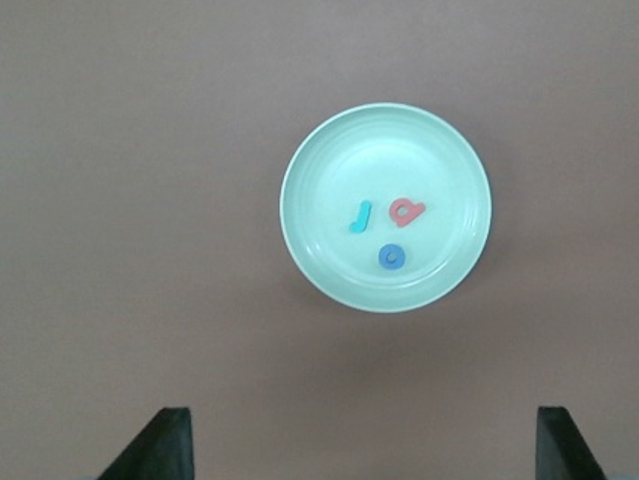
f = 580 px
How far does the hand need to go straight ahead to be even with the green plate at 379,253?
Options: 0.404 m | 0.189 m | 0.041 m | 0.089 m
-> 0.404 m
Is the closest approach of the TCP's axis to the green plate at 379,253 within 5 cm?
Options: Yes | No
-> Yes
